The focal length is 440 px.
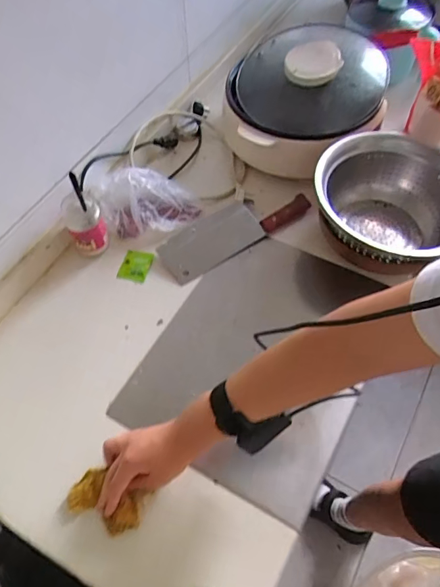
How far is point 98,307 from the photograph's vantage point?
27.24 inches

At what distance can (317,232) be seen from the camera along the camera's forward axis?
2.491 ft

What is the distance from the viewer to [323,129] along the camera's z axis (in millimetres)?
830

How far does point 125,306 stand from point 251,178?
34.0 centimetres

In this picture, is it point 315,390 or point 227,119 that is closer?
point 315,390

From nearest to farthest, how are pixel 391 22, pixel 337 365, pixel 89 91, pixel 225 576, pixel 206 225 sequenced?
1. pixel 337 365
2. pixel 225 576
3. pixel 206 225
4. pixel 391 22
5. pixel 89 91

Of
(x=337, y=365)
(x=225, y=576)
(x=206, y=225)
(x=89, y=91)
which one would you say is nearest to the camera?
(x=337, y=365)

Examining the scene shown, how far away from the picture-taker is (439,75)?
730mm

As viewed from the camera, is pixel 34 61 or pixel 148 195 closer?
pixel 148 195

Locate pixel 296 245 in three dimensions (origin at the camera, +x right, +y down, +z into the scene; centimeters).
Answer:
(12.8, -8.0, 74.9)

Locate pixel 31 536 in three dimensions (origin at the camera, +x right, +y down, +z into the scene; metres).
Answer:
(-0.228, 0.293, 0.507)

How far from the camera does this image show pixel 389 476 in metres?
1.208

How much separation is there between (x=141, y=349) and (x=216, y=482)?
0.232 m

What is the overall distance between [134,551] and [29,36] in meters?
0.910

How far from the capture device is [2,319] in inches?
26.41

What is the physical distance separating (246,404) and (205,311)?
0.900 feet

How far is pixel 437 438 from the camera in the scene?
3.863 ft

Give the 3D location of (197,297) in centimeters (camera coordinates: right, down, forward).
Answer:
(-3.6, 0.7, 70.3)

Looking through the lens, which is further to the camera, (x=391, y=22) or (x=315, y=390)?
(x=391, y=22)

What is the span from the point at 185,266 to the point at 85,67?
486mm

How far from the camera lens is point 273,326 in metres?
0.709

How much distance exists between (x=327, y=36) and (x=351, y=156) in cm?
22.7

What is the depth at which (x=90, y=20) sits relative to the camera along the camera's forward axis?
77.4 centimetres
